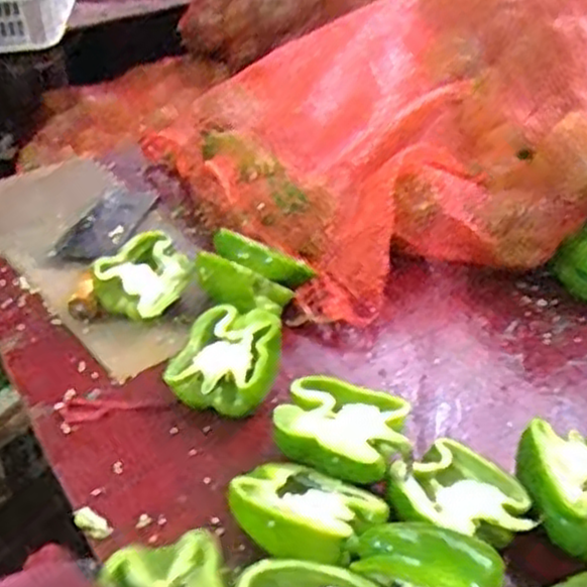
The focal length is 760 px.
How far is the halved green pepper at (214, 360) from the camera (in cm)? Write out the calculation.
Opposite edges: (166, 367), (279, 366)
Physical size ≈ 9.9 cm
Size in the image = sqrt((279 - 166)^2 + (367 - 366)^2) = 113 px
Depth = focal length * physical size / size in the image = 760 * 9.9 / 113 = 66.6 cm
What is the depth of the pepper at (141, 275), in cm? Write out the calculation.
Opposite edges: (100, 308), (184, 254)
Physical size ≈ 10.1 cm
Size in the image = sqrt((184 - 100)^2 + (308 - 254)^2) = 100 px
Depth = focal length * physical size / size in the image = 760 * 10.1 / 100 = 76.8 cm
